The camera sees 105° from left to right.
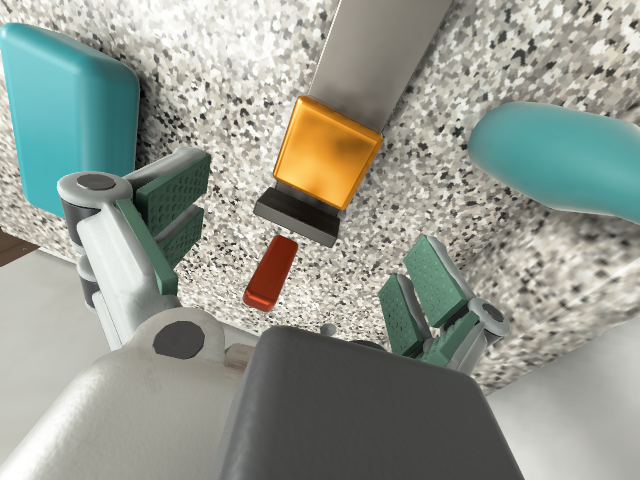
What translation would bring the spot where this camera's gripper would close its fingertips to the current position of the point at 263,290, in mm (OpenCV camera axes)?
(-24, 29, -7)

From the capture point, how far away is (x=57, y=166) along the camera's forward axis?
0.683ft

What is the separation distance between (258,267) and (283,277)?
0.015 metres

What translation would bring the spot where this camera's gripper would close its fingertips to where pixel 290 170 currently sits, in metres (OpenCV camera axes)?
(-0.015, -0.047, 0.038)

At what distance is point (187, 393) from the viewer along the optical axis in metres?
0.038

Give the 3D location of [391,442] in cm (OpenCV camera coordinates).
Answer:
(0.7, 1.9, 2.3)

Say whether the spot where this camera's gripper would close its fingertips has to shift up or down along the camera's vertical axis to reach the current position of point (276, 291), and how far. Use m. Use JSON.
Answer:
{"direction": "down", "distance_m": 0.030}

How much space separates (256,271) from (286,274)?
0.017 m

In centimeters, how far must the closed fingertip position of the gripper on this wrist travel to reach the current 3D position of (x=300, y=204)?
11.0

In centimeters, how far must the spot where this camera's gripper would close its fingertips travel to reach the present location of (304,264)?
17.5

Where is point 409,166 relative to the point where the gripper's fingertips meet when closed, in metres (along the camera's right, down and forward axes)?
(0.089, -0.066, 0.092)

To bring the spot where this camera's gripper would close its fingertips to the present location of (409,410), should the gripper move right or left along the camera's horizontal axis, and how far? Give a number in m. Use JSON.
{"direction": "right", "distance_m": 0.016}

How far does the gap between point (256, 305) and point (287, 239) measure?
47 millimetres

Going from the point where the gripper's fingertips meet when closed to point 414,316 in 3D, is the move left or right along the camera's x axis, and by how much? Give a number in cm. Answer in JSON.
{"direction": "right", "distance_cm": 5.3}

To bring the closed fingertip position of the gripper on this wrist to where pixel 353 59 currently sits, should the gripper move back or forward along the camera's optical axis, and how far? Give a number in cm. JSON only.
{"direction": "forward", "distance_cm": 4.6}

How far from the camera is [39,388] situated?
42.20 inches

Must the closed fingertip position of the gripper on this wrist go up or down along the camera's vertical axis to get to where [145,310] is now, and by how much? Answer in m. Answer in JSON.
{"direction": "down", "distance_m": 0.018}

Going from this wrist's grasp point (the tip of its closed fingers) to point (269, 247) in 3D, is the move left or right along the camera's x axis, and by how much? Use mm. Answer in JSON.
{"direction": "left", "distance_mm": 25}

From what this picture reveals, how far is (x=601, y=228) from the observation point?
6.54 inches

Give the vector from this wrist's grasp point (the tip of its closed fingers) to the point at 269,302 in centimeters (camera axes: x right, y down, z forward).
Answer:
(-2.0, 3.5, -0.9)
